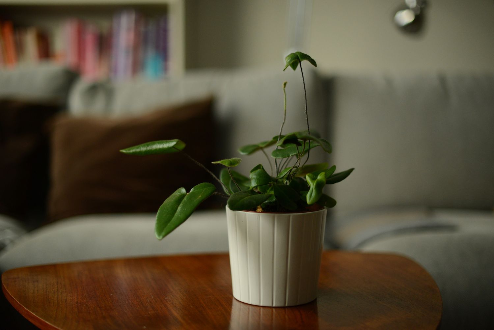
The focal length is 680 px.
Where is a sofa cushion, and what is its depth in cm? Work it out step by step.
Pixel: (231, 103)
Endpoints: (71, 92), (326, 113)
Span in the image = √((326 − 71)² + (113 − 92)²) = 256 px
True span ≈ 70.5 cm
Distance from the camera = focal length × true span ÷ span in the image = 680 × 70.5 ÷ 256 = 187.3 cm
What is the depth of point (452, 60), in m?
2.59
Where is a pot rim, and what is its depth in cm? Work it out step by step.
Pixel: (280, 213)
Endpoints: (225, 207), (325, 209)
Span in the image = √((325 − 225)² + (209 − 207)²) = 100 px
True span ≈ 13.4 cm
Distance from the camera = focal length × true span ÷ span in the image = 680 × 13.4 ÷ 100 = 91.1 cm
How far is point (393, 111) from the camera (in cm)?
185.4
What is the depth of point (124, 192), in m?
1.68
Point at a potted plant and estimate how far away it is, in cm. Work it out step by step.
Pixel: (264, 212)
Endpoints: (280, 305), (286, 58)
Span in the image = √((286 − 280)² + (305 − 58)²) = 247 px
True span ≈ 32.0 cm
Distance from the camera = focal length × true span ÷ span in the image = 680 × 32.0 ÷ 247 = 88.1 cm
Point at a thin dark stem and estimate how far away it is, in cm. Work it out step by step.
Pixel: (306, 107)
Endpoints: (299, 60), (306, 161)
Span in the image = √((306 − 299)² + (161 − 60)²) = 101 px
True span ≈ 12.3 cm
Distance from the camera = focal length × true span ÷ span in the image = 680 × 12.3 ÷ 101 = 82.8 cm
